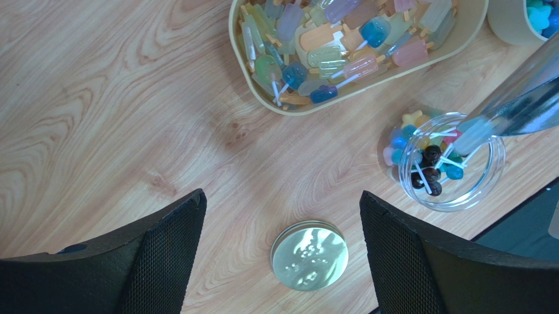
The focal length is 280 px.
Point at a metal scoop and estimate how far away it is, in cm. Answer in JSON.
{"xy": [518, 98], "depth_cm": 15.4}
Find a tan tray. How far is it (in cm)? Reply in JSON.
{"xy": [233, 39], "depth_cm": 21.7}
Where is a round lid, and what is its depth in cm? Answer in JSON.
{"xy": [308, 255], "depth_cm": 30.1}
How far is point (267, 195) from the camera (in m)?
0.287
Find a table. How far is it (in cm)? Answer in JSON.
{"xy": [98, 98], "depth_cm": 24.2}
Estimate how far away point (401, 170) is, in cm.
24.0
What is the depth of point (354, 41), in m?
0.239
